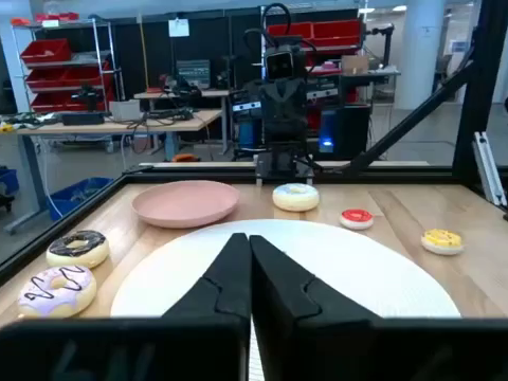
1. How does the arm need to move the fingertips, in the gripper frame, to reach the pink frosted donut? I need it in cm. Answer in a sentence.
The hand-frame displacement from the fingertips to the pink frosted donut is 18.1 centimeters to the left, 16.8 centimeters down and 21.0 centimeters forward.
